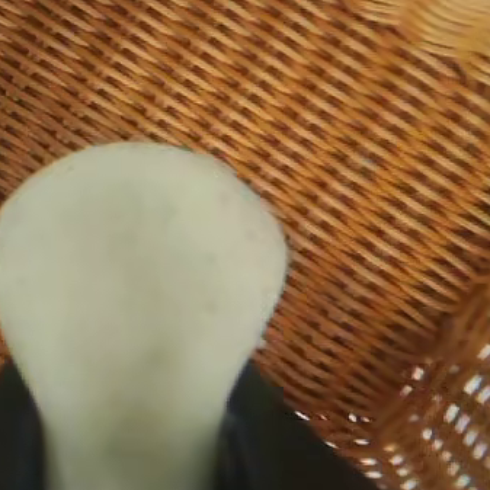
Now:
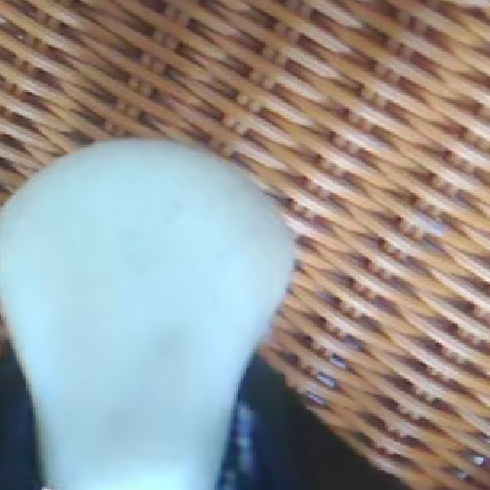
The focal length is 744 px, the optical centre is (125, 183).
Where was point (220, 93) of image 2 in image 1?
[235, 70]
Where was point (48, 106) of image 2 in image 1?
[127, 73]
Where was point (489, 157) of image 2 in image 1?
[397, 119]
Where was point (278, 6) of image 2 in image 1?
[273, 19]
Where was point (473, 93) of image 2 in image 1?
[388, 79]
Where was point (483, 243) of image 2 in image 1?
[393, 174]
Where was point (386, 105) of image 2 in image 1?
[335, 83]
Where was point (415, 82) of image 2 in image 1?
[353, 70]
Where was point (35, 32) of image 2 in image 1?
[124, 26]
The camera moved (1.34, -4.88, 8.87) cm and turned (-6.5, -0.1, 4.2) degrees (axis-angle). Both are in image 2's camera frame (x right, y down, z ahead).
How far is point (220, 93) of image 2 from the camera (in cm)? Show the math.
Match in image 1: (235, 70)
Lens distortion: small
Corrected for the turn = (235, 70) rotated by (6.5, 0.1, -4.2) degrees = (227, -26)
Shift in y = -26 - 93 = -119 px
Pixels from centre = -26 - 183 = -209 px
Depth = (focal length × move down - pixels from centre × move ahead) / shift = (744 × (-4.88) - (-209) × 8.87) / (-119) = (-3630.72 - (-1853.83)) / (-119) = -1776.89 / (-119) = 14.9 cm
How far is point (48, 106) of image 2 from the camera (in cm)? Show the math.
Match in image 1: (127, 73)
Lens distortion: small
Corrected for the turn = (127, 73) rotated by (6.5, 0.1, -4.2) degrees = (117, -15)
Shift in y = -15 - 106 = -121 px
Pixels from centre = -15 - 183 = -198 px
Depth = (focal length × move down - pixels from centre × move ahead) / shift = (744 × (-4.88) - (-198) × 8.87) / (-121) = (-3630.72 - (-1756.26)) / (-121) = -1874.46 / (-121) = 15.5 cm
